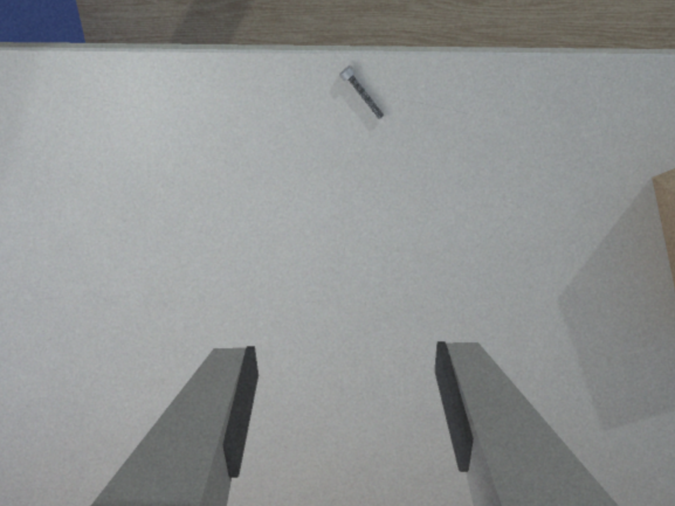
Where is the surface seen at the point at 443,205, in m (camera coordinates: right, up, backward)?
(0.091, 0.041, -0.428)

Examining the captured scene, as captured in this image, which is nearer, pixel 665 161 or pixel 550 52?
pixel 550 52

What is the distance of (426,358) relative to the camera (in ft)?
1.681

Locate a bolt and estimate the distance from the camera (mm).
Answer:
(360, 90), 375 mm

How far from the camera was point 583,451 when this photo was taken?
575mm

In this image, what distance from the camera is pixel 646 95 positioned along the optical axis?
37.8 cm

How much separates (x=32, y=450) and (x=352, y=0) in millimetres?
1049

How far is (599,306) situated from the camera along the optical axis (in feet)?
1.558

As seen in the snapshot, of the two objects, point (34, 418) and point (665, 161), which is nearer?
point (665, 161)

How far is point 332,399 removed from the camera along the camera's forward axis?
21.43 inches

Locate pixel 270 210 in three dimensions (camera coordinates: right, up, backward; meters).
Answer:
(-0.057, 0.036, -0.435)

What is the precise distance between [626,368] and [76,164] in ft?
1.814

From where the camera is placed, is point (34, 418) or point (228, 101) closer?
point (228, 101)

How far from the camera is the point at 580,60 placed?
36.7 centimetres

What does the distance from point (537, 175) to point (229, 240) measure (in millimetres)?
268

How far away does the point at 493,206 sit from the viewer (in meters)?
0.427

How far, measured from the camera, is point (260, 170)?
41.7cm

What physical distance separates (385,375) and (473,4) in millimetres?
963
